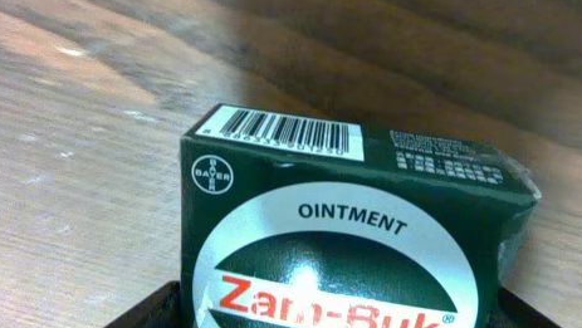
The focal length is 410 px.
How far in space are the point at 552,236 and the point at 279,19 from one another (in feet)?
0.318

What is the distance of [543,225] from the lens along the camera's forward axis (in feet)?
0.365

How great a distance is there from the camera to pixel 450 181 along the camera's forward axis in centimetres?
6.8

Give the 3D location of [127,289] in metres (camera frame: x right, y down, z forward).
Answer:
(-0.058, 0.044, 0.149)

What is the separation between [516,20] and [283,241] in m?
0.073

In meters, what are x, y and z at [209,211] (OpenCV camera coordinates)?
(-0.014, 0.008, 0.074)

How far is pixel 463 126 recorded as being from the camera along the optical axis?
0.102 m

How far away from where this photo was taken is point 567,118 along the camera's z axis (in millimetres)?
97

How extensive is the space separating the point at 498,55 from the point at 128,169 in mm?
107

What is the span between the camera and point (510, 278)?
0.120 metres

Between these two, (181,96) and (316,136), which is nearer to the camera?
(316,136)

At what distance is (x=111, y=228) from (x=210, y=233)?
77mm

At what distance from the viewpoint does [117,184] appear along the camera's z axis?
0.129 meters

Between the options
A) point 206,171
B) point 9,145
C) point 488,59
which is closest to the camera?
point 206,171

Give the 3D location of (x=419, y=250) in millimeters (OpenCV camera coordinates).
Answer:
(23, 15, 71)

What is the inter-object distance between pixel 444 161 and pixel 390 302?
0.028 metres

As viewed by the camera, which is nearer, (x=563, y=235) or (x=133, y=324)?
(x=133, y=324)

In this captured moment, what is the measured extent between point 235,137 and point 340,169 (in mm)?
19

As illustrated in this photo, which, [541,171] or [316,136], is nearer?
[316,136]

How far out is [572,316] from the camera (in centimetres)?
12.3

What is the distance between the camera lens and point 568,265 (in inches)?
4.54

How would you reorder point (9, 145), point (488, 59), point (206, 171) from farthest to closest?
point (9, 145)
point (488, 59)
point (206, 171)

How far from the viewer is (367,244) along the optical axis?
2.83 inches
